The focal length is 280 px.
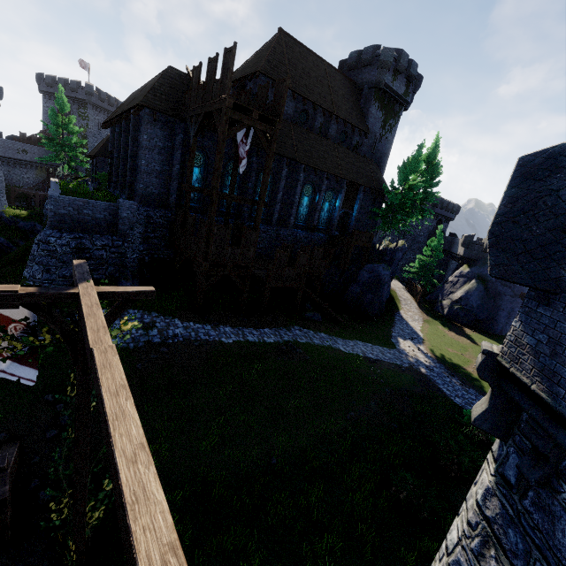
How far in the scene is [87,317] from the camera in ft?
13.9

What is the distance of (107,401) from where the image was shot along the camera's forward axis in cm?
282

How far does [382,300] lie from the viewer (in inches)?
1282

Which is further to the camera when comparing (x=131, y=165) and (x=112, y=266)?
(x=131, y=165)

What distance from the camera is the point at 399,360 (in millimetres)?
23078

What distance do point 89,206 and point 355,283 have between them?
81.3 feet

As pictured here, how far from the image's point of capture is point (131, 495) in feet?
6.73

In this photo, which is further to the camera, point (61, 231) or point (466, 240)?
point (466, 240)

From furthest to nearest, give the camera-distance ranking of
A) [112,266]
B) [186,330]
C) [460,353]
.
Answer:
[460,353] > [112,266] > [186,330]

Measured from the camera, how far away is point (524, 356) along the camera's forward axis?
416 centimetres

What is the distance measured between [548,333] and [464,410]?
1618 centimetres

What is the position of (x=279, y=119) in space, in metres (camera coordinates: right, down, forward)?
(-0.17, -8.73, 15.15)

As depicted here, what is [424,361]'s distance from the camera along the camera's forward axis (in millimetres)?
24234

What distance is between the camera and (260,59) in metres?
24.5

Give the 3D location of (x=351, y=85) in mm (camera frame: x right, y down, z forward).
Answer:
(7932, -22874, 32750)

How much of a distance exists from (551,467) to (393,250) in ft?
112

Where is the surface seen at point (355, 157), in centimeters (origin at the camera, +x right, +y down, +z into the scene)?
(800, -1372, 3103)

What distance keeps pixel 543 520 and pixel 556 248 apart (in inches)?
145

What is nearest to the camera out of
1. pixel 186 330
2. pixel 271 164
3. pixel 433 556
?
pixel 433 556

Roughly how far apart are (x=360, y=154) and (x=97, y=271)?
3015 centimetres

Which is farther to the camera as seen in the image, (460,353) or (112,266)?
(460,353)

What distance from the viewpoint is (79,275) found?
5.71 metres

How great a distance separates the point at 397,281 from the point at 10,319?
47.9m
